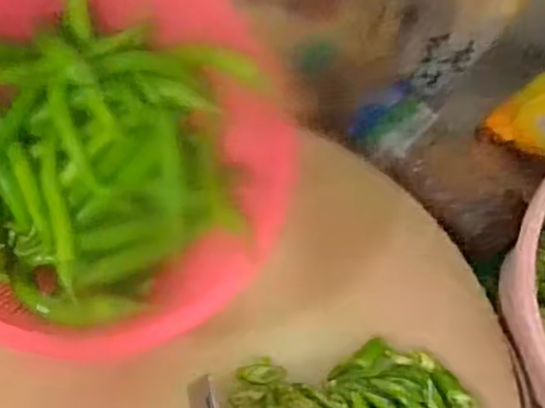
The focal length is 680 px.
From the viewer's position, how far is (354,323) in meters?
0.529

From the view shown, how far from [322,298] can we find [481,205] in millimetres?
143

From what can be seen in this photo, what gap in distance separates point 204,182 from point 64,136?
0.353 feet

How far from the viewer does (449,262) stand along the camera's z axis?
54.1 centimetres

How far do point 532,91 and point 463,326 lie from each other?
0.663 ft

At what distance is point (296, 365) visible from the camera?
1.694ft

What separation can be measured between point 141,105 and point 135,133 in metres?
0.020

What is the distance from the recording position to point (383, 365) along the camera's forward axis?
51.8cm

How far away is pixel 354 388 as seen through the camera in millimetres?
501

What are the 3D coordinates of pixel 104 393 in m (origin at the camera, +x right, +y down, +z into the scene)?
(-0.118, 0.135, 0.459)

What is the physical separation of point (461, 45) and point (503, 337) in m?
0.216

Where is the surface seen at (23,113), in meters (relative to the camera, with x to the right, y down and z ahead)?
(-0.175, -0.065, 0.458)

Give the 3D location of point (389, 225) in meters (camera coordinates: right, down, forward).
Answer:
(0.084, 0.018, 0.532)

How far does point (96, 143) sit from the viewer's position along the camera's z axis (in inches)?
17.94

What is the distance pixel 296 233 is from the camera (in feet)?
1.683

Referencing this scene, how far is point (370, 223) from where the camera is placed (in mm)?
528

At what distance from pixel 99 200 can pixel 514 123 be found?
355 millimetres

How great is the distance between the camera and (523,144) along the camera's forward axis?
2.010 feet
